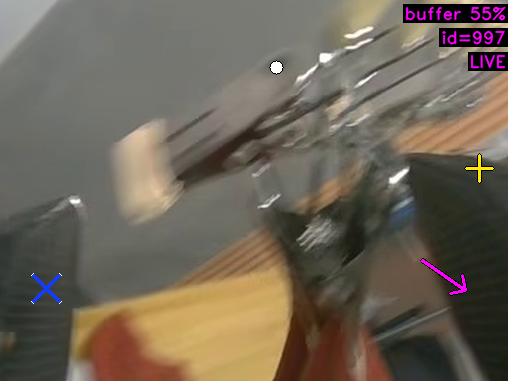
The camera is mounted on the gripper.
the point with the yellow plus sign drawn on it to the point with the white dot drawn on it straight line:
5.3 centimetres
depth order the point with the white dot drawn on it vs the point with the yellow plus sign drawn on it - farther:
The point with the white dot drawn on it
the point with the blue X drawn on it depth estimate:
8.7 centimetres
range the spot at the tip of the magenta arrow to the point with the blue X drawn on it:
6.3 centimetres
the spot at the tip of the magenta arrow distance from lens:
9.0 centimetres
